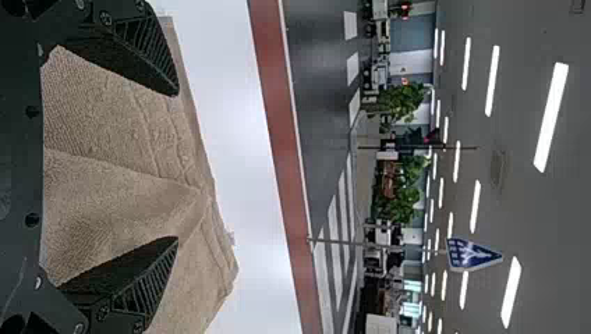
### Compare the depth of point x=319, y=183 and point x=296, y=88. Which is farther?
point x=319, y=183

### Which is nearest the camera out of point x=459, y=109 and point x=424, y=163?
point x=459, y=109

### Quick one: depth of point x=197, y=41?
0.35m

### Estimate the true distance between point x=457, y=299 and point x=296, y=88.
6.52m

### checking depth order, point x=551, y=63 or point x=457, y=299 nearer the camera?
point x=551, y=63

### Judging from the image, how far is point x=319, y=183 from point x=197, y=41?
4.01m

